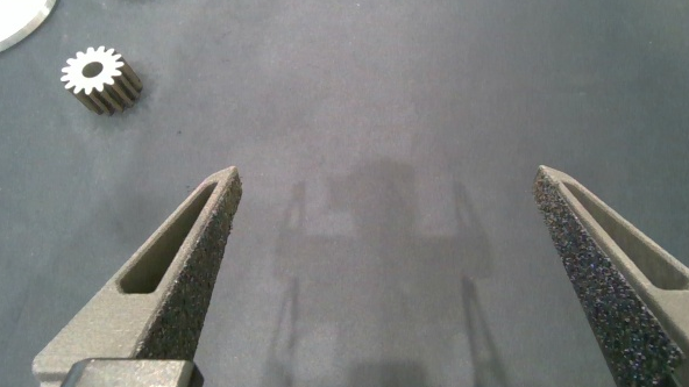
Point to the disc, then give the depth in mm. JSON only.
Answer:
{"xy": [8, 20], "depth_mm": 313}

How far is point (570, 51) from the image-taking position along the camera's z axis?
0.955 ft

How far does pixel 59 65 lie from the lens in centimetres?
30.2

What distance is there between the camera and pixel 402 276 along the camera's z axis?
8.93 inches

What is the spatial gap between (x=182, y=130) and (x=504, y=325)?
0.248m

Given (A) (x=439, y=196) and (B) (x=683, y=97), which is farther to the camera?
(B) (x=683, y=97)

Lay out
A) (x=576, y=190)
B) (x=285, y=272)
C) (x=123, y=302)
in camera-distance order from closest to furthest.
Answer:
1. (x=123, y=302)
2. (x=576, y=190)
3. (x=285, y=272)

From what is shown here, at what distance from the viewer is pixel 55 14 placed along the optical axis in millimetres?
324

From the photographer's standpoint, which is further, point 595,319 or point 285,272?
point 285,272

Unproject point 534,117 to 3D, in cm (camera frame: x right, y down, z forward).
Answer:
(13.7, -5.4, 26.8)

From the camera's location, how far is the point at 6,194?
258 millimetres

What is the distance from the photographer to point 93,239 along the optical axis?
0.798 feet

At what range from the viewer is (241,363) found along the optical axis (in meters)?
0.211

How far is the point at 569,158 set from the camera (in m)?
0.254

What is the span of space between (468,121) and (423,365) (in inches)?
6.52

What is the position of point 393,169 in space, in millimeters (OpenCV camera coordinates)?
(33, -16, 255)

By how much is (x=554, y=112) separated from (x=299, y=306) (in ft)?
0.732
